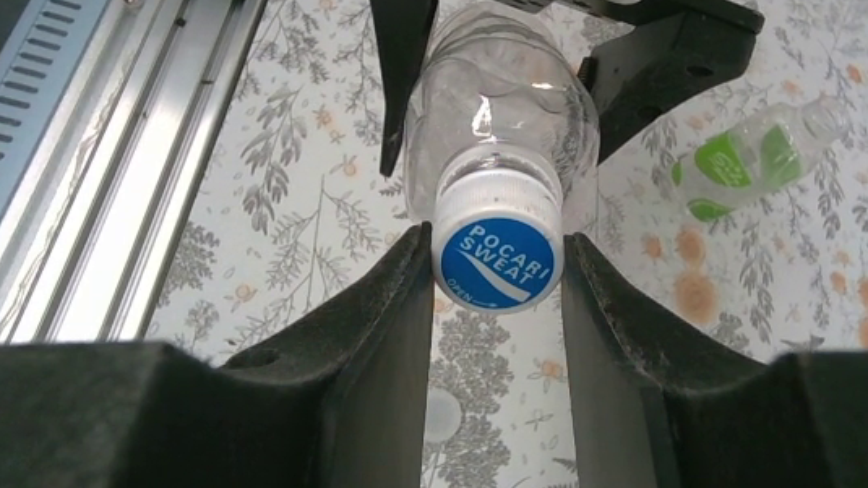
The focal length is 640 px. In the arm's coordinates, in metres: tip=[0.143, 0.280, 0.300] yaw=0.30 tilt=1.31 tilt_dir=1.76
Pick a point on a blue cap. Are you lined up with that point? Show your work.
Blue cap: pixel (498, 258)
Where the gripper would land if it went straight down: (500, 246)
Offset right in the image: about -0.005 m
Offset up in the image: about -0.007 m
Image right, in the arm's axes = (cos(yaw), sin(yaw)) = (cos(0.30), sin(0.30)) = (0.955, 0.296)
Image up, in the arm's axes = (-sin(yaw), cos(yaw)) = (-0.296, 0.955)
Move = offset right * image right + offset up * image up = -0.005 * (0.955, 0.296) + (-0.007) * (-0.296, 0.955) = (-0.003, -0.008) m
Target = tip + move = (0.143, 0.280) + (-0.003, -0.008) = (0.140, 0.272) m
Distance to move = sqrt((-0.003)^2 + (-0.008)^2) = 0.009 m
Lined up (within 0.02 m)? 0.009 < 0.02, so yes
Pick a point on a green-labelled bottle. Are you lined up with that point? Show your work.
Green-labelled bottle: pixel (734, 164)
Where the gripper would land if it went straight down: (500, 246)
Offset right in the image: about 0.258 m
Offset up in the image: about 0.145 m
Image right, in the arm's axes = (cos(yaw), sin(yaw)) = (cos(0.30), sin(0.30)) = (0.955, 0.296)
Image up, in the arm's axes = (-sin(yaw), cos(yaw)) = (-0.296, 0.955)
Move = offset right * image right + offset up * image up = 0.258 * (0.955, 0.296) + 0.145 * (-0.296, 0.955) = (0.203, 0.215) m
Target = tip + move = (0.143, 0.280) + (0.203, 0.215) = (0.346, 0.495) m
Distance to move = sqrt(0.203^2 + 0.215^2) = 0.296 m
Lined up (within 0.02 m)? 0.296 >= 0.02, so no
